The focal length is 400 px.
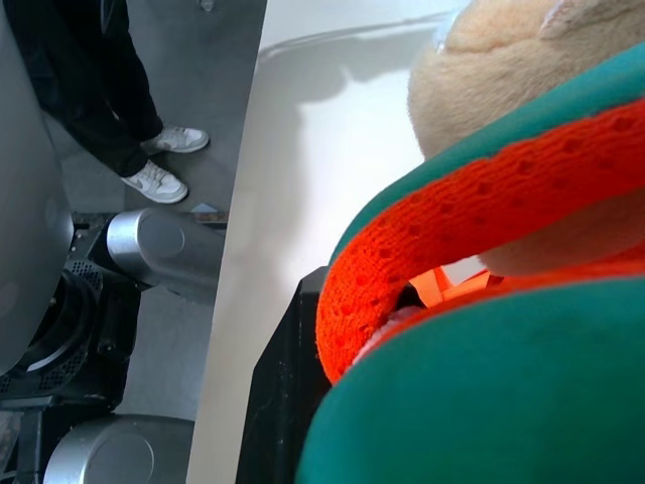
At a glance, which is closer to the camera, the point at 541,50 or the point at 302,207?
the point at 541,50

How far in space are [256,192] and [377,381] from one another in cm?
27.5

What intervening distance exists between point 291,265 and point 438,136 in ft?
0.64

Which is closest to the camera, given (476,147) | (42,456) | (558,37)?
(476,147)

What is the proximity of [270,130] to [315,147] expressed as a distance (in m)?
0.05

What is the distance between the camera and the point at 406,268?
2.27 inches

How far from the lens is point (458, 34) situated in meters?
0.09

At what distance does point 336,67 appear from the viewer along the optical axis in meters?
0.38

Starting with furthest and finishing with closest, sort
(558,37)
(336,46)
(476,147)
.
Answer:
(336,46), (558,37), (476,147)

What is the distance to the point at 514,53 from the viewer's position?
81 millimetres

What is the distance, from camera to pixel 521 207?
0.05m

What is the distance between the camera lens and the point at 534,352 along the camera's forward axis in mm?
48

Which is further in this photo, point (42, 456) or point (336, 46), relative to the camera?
point (336, 46)

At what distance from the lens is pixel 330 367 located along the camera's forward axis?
2.37 inches

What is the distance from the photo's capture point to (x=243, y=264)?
0.947ft

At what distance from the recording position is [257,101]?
36.6 cm

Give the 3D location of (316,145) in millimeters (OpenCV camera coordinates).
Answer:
(0, -82, 332)

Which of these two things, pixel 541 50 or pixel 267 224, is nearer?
pixel 541 50

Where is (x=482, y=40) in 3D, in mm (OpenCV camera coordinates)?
(37, -45, 86)

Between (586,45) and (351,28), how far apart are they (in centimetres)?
37.8

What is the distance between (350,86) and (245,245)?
0.18m

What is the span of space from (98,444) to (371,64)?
14.96 inches

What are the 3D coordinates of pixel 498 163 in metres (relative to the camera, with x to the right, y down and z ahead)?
(0.024, -0.010, 0.052)
